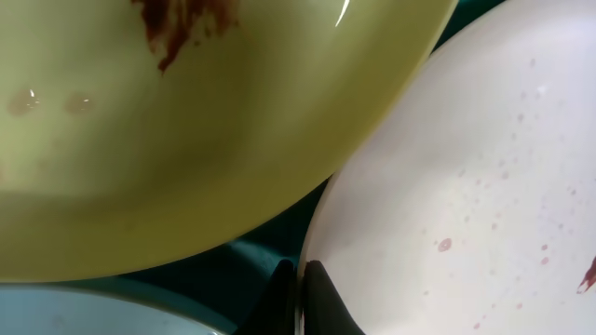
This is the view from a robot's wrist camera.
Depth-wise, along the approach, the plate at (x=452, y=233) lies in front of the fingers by 1.6 cm.
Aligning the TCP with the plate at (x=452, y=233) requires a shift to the right.
